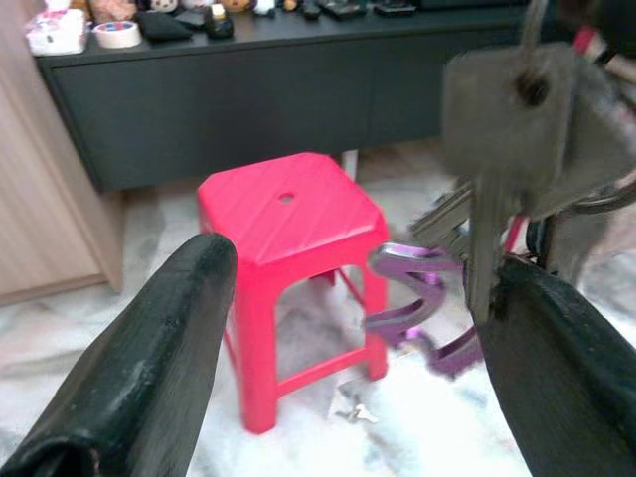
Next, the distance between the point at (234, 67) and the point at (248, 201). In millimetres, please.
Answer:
453 millimeters
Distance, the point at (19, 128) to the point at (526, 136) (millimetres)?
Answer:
922 millimeters
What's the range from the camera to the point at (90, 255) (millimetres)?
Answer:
979 millimeters
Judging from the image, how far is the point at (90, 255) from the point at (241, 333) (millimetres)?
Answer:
551 millimeters
